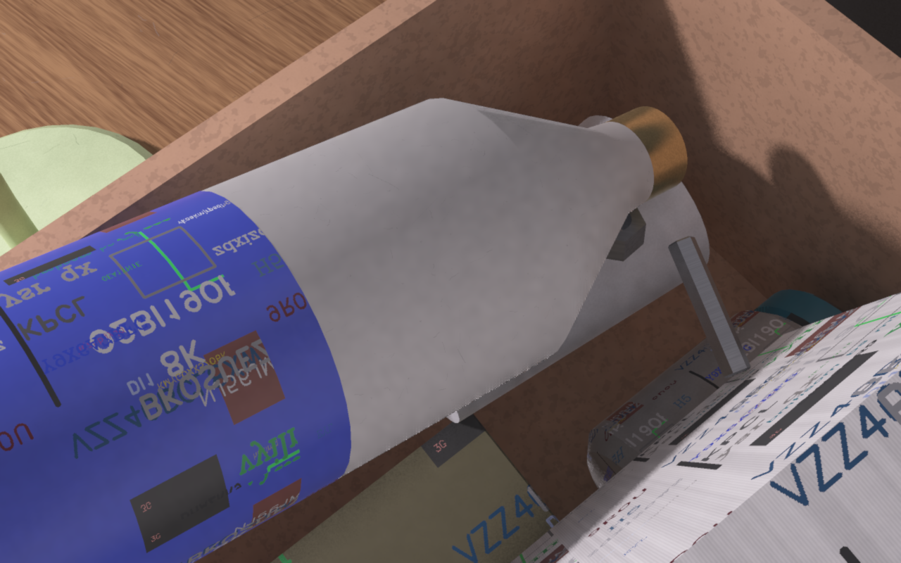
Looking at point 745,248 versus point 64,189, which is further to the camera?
point 64,189

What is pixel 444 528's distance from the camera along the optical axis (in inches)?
16.55

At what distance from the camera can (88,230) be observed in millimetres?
354

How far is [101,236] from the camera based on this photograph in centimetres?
29.2

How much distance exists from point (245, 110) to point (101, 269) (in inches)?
4.27

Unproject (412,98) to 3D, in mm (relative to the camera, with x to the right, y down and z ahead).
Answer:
(-13, -65, 415)

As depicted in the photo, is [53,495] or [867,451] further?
[53,495]

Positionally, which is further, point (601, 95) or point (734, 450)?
point (601, 95)

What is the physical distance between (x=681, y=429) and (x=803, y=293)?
103mm

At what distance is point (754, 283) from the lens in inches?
19.94

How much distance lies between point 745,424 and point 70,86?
1.448 feet

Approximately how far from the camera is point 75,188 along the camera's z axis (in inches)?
21.57

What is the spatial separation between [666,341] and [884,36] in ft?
0.917

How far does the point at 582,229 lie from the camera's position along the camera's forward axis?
333 millimetres

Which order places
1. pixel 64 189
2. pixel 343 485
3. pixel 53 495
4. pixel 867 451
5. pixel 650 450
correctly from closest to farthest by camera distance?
pixel 867 451 < pixel 53 495 < pixel 650 450 < pixel 343 485 < pixel 64 189

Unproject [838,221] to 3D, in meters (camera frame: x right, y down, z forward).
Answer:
(0.140, -0.022, 0.420)

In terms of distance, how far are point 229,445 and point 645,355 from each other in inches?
10.37

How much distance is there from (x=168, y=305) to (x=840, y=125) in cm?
23.1

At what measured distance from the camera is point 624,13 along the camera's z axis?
45.6 centimetres

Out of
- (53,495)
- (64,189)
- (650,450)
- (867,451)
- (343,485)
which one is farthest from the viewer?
(64,189)

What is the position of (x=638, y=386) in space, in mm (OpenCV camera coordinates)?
(79, 45, 492)

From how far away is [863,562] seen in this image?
0.200 m

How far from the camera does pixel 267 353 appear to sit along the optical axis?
0.908ft
